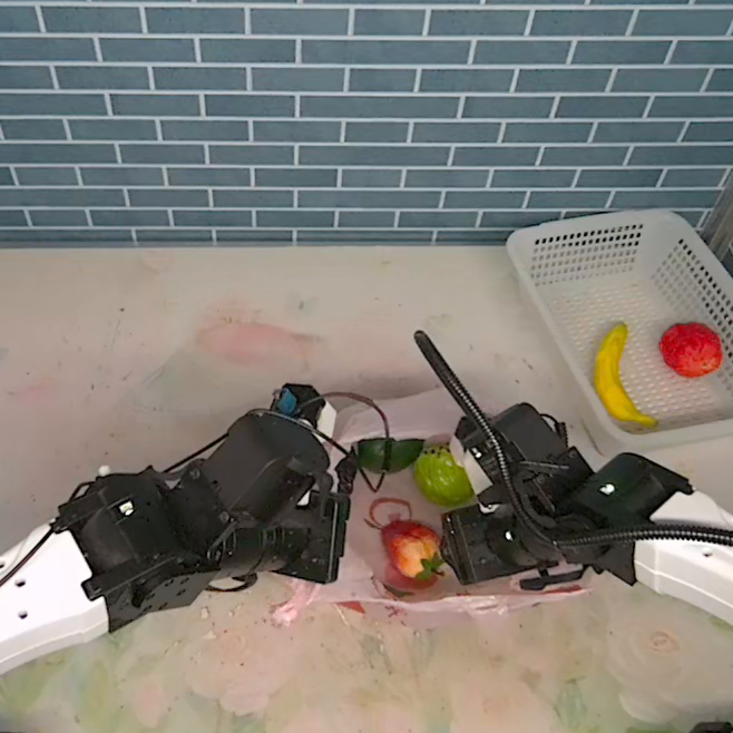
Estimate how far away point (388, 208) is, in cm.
123.5
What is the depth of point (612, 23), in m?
1.001
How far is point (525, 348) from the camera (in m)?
1.121
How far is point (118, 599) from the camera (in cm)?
48.2
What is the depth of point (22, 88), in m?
1.067
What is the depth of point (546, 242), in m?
1.131
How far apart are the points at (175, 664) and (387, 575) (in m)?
0.246
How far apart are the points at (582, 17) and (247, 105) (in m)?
0.428
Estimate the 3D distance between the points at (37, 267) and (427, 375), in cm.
76.1
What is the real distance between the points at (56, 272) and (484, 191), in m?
0.646
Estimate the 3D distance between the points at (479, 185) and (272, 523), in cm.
78.4
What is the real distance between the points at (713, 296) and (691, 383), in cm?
11.9
